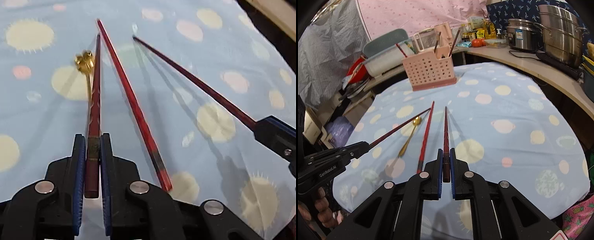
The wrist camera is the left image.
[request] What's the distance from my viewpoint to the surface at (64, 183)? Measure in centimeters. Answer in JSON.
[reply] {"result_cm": 7.8}
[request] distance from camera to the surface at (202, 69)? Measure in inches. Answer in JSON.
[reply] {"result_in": 12.7}
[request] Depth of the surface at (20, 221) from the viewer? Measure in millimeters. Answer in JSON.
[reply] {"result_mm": 54}
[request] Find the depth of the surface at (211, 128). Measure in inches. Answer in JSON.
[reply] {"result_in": 10.6}
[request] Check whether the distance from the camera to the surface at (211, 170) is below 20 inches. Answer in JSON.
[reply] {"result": true}
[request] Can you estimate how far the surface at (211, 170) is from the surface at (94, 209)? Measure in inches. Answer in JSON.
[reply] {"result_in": 4.8}
